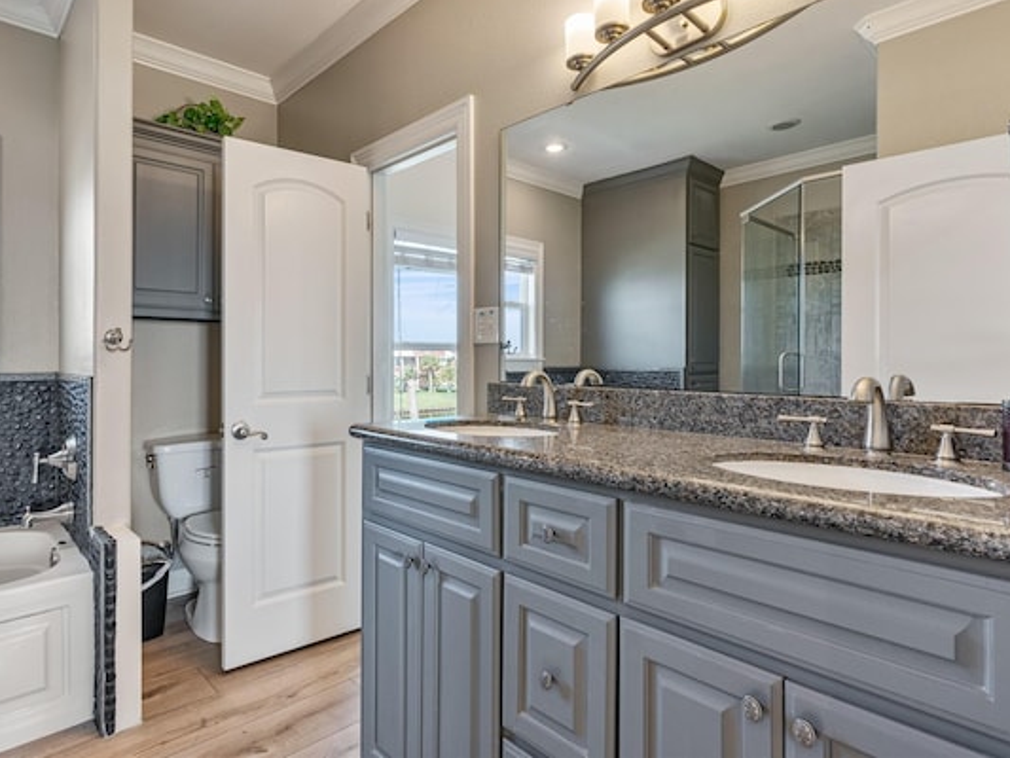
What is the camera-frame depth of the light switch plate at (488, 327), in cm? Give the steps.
Edge pixels: (486, 306), (486, 344)
True size parallel to the image plane ~ 13.3 cm
Size in the image = 344 - 306 = 38 px
Focal length ~ 600 px
Depth = focal length * true size / size in the image = 600 * 13.3 / 38 = 210.0 cm
